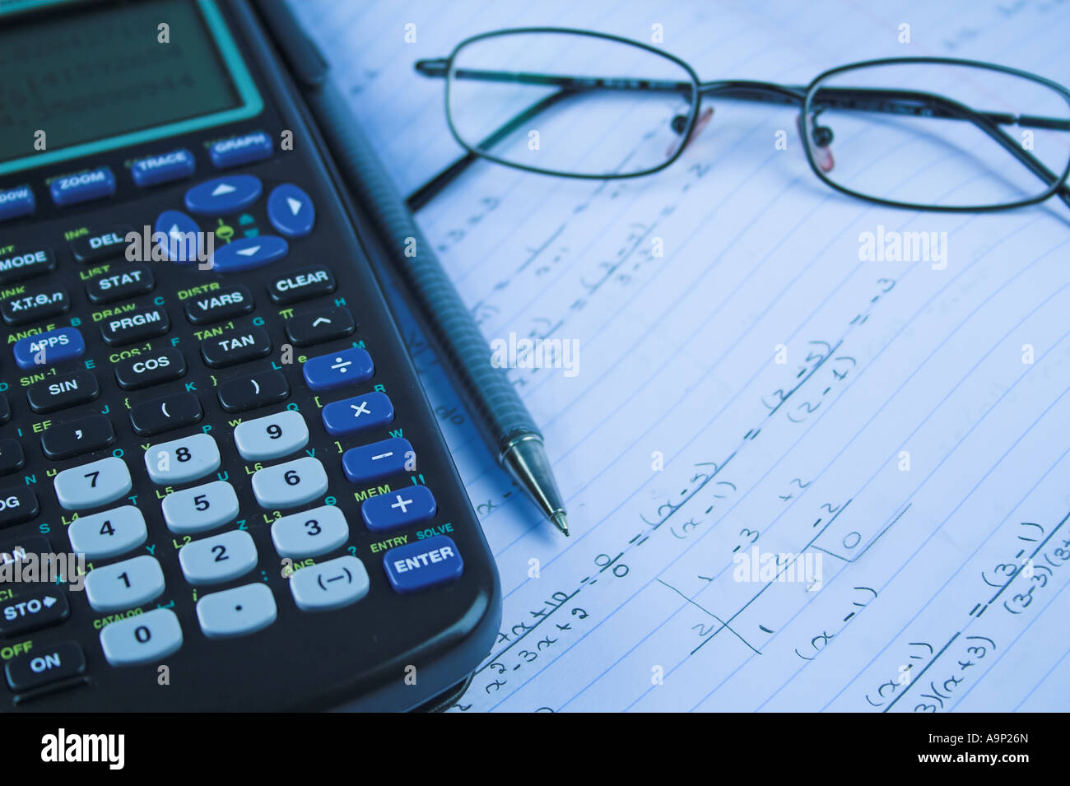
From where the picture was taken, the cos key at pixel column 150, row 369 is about twenty-four centimetres away.
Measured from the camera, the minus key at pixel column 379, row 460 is twenty-four centimetres away.
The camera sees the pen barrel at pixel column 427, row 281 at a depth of twenty-seven centimetres.
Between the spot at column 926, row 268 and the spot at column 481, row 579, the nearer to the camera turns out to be the spot at column 481, row 579.
